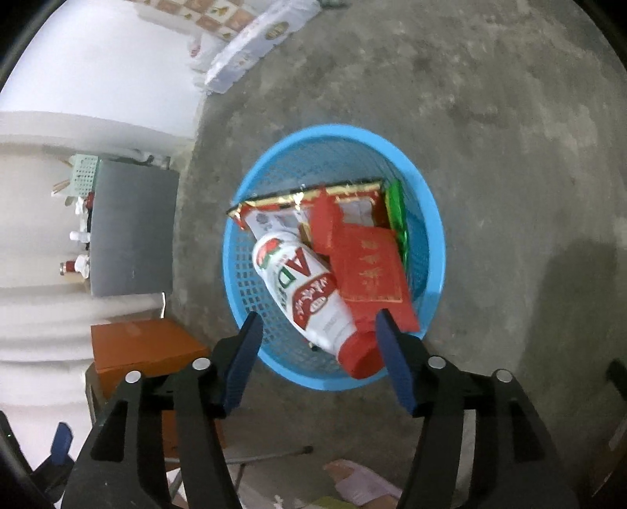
From the camera's viewpoint, the farther of the spot at column 494, row 267 and the spot at column 335, row 128 is the spot at column 494, row 267.
Weighing the spot at column 307, row 421 against the spot at column 391, row 364 for camera distance, the nearer is the spot at column 391, row 364.
Of the spot at column 227, row 250 and the spot at column 118, row 255, the more distant from the viewpoint is the spot at column 118, row 255.
The spot at column 125, row 232 sits 720 mm from the camera.
The spot at column 307, row 421 and the spot at column 335, row 128 are 575 mm apart.
A straight line from the spot at column 227, row 250 to the spot at column 118, row 255 would be 794 mm long.
